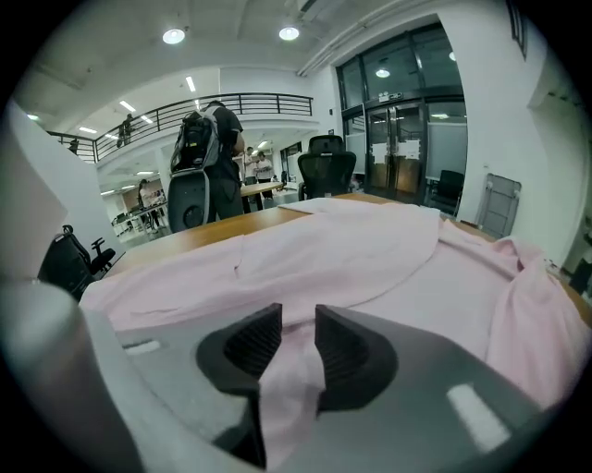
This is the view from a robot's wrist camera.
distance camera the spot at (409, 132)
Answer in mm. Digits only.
2217
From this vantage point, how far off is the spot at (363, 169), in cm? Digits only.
374.2
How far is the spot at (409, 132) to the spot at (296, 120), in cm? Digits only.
347.5
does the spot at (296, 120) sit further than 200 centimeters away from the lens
Yes.
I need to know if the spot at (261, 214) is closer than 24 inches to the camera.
Yes.
